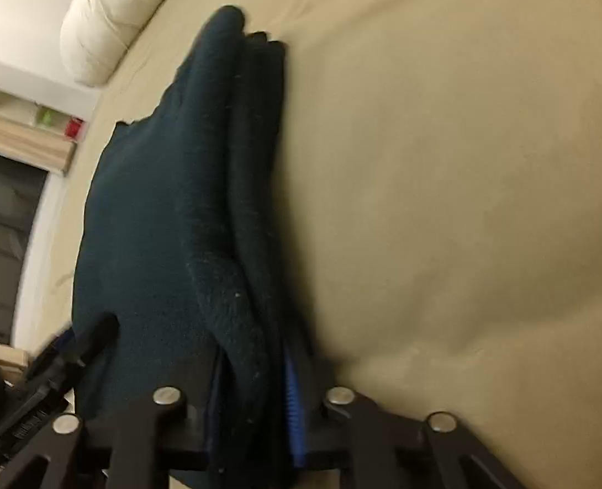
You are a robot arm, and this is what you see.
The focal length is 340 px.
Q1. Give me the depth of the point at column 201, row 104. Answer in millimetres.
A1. 133 mm

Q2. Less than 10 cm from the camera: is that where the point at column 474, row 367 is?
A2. yes

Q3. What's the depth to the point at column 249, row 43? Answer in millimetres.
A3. 156 mm

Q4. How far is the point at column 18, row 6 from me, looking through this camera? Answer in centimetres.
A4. 128.4 cm

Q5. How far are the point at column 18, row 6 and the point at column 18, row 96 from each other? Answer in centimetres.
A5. 81.1 cm

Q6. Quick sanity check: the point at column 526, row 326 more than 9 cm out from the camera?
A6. no

